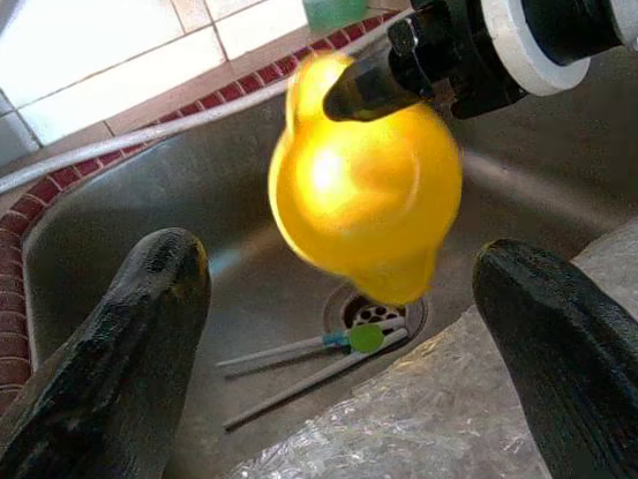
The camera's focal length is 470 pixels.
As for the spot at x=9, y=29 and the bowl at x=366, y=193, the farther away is the spot at x=9, y=29.
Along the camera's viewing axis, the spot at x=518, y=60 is 15.9 cm out.
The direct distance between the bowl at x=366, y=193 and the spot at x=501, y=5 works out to 12.5 cm.
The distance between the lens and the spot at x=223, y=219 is 43.1 cm.
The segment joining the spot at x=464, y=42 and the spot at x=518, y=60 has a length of 2.2 cm.
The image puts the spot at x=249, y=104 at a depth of 39.0 cm.
